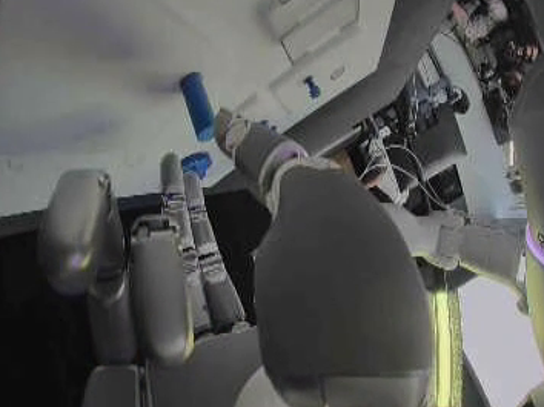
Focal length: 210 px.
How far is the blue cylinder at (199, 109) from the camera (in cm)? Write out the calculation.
Physical span ~ 4.3 cm
Edge pixels: (189, 75), (208, 138)
Span in the image = sqrt((208 - 189)**2 + (138 - 75)**2) = 66 px
Depth = focal length * physical span / span in the image = 210 * 4.3 / 66 = 13.7 cm
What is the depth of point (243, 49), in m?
0.147
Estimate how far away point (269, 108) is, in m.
0.255
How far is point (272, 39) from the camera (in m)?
0.149
